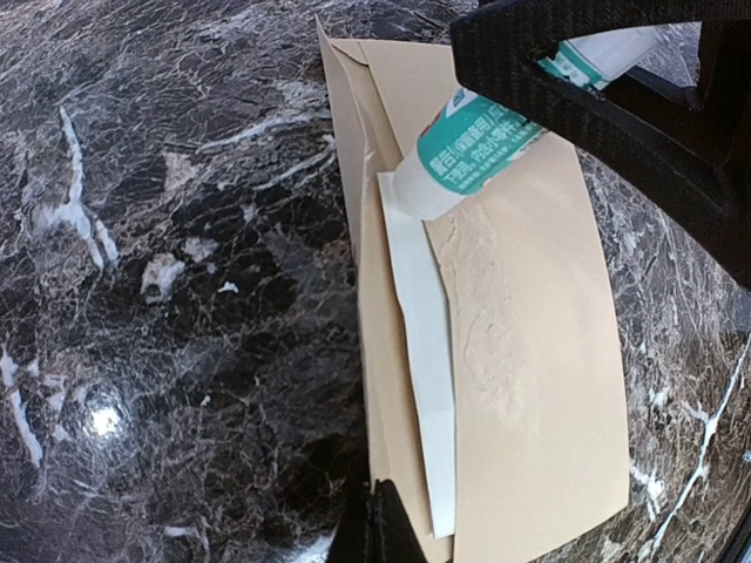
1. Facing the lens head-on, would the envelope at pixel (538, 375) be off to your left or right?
Left.
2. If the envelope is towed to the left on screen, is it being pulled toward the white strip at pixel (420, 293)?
Yes.
